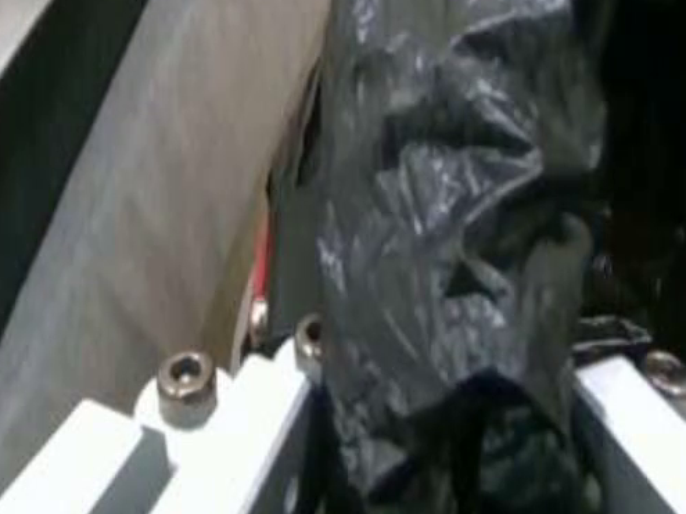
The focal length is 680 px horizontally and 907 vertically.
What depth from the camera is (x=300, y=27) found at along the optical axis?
0.506 meters

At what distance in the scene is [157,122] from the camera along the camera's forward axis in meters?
0.345

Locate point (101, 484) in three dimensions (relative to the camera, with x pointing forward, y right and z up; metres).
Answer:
(0.077, -0.027, -0.019)

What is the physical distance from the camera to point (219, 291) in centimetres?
45.4

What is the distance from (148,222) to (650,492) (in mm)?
314

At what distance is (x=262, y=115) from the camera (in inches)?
18.50

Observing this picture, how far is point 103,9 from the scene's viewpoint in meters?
0.315

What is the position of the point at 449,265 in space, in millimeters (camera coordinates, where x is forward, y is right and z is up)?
(79, 12, -1)

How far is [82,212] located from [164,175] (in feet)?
0.176

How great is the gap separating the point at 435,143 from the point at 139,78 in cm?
28.9

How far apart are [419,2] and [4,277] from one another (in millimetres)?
258

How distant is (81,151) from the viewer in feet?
1.059

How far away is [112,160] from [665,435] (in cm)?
29.5

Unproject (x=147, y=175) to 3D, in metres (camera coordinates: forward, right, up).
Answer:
(0.345, -0.101, 0.032)

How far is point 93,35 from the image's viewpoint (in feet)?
1.025

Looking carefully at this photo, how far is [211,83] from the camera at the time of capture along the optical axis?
1.286 feet

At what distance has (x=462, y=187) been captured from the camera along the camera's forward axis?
0.259ft
